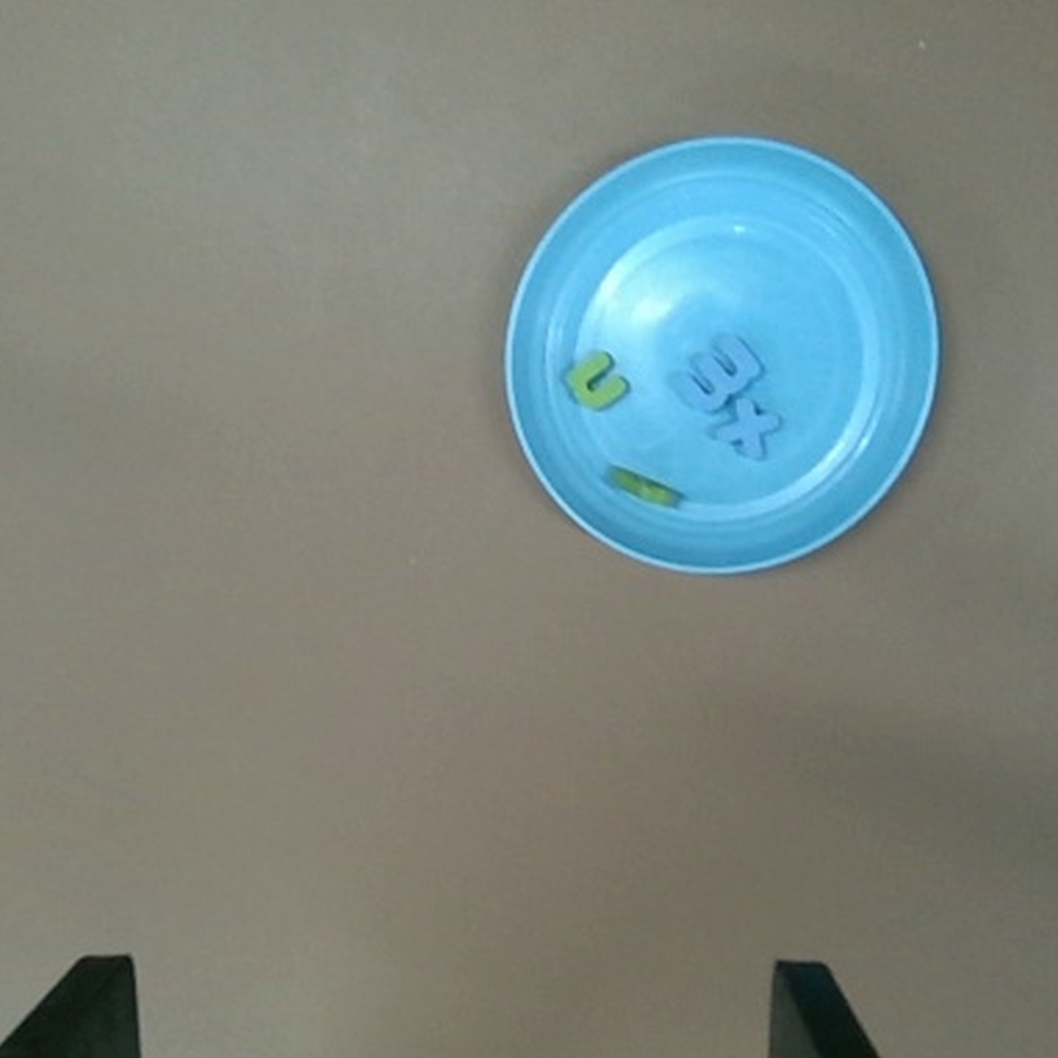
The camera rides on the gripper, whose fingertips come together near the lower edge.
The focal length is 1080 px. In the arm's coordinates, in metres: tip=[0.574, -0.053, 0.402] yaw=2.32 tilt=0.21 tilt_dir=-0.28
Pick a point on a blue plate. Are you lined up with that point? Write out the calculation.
Blue plate: at (724, 328)
Where the gripper would land: (640, 582)
Gap right in the picture ≈ 0.042 m
Gap up in the picture ≈ 0.126 m
Picture right, in the arm's axes = (cos(yaw), sin(yaw)) = (cos(2.32), sin(2.32)) = (-0.681, 0.732)
Picture up, in the arm's axes = (-sin(yaw), cos(yaw)) = (-0.732, -0.681)
Move = gap right × picture right + gap up × picture up = 0.042 × (-0.681, 0.732) + 0.126 × (-0.732, -0.681) = (-0.121, -0.055) m
Target = tip + move = (0.574, -0.053) + (-0.121, -0.055) = (0.453, -0.108) m
Distance to move = √((-0.121)² + (-0.055)²) = 0.133 m
Lined up (within 0.02 m)? 0.133 ≥ 0.02, so no
